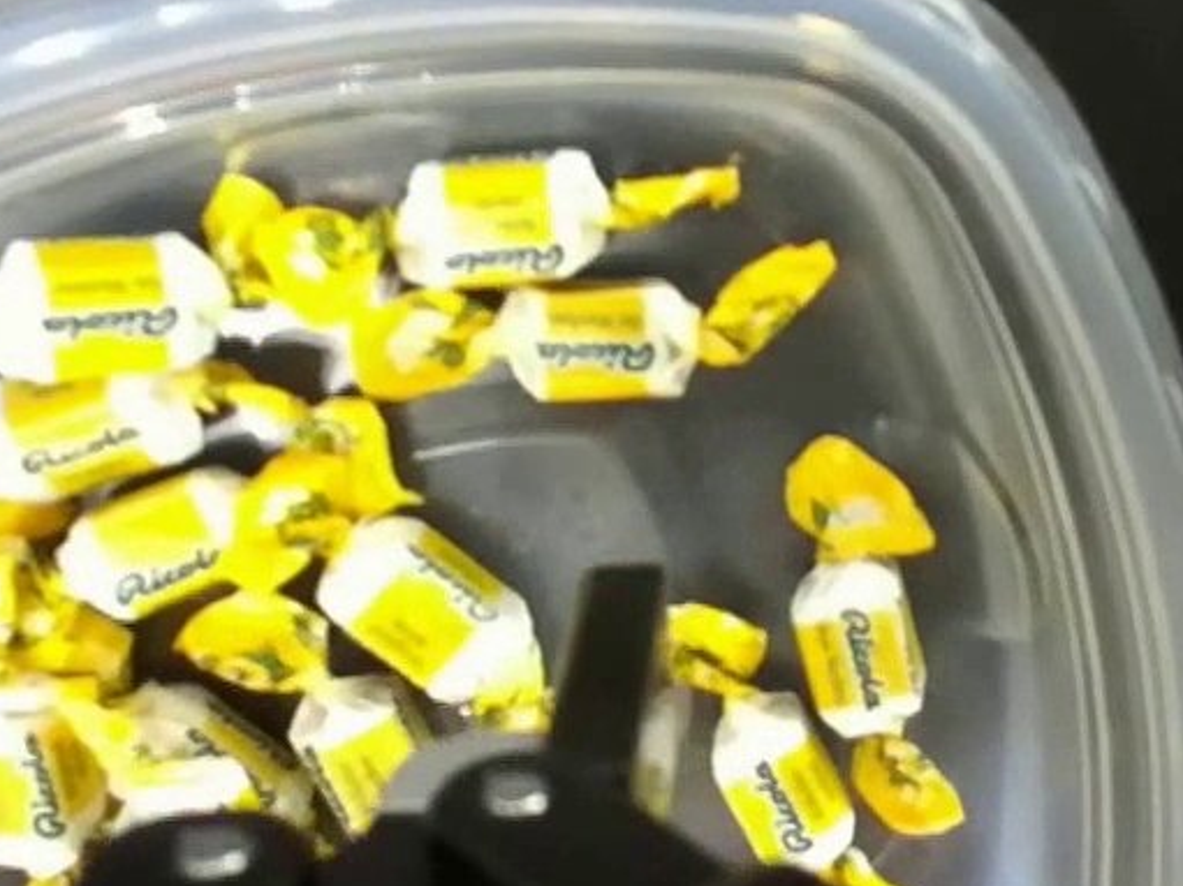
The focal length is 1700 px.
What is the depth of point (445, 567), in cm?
21.6
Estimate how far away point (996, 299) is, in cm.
20.5
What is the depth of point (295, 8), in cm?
16.5
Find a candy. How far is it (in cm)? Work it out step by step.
Location: (501, 216)
Edge pixels: (393, 230), (732, 201)
Span in the image = √((732 - 393)² + (230 - 201)²) = 340 px
Actual span ≈ 4.2 cm
Distance = focal length × actual span / span in the image = 1700 × 4.2 / 340 = 21.0 cm
